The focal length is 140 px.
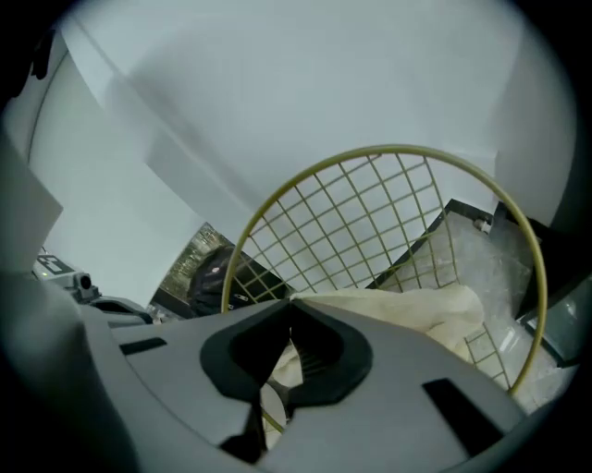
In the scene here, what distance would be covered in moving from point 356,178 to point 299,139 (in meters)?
0.203

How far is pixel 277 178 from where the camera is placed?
34.0 centimetres

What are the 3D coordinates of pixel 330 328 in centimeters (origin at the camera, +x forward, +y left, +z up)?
(6.7, -2.1, -5.3)

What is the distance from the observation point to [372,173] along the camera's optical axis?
384mm

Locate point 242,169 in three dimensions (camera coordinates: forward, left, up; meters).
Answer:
(0.311, 0.119, 0.149)

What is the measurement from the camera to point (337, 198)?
1.276ft

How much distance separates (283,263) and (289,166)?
11.14 inches

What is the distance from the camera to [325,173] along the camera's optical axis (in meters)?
0.357

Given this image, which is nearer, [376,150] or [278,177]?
[376,150]

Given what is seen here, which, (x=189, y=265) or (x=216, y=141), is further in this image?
(x=189, y=265)

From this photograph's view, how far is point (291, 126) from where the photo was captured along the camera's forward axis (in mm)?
294

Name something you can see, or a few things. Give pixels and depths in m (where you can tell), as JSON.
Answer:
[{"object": "cloth", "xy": [417, 304]}, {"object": "basket", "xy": [277, 200], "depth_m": 0.232}]

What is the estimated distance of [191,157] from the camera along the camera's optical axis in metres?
0.255

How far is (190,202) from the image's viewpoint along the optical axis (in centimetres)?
29.3

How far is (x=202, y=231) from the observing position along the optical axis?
54.3 centimetres

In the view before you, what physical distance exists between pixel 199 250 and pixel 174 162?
1.480 ft

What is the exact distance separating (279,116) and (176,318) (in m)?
1.308
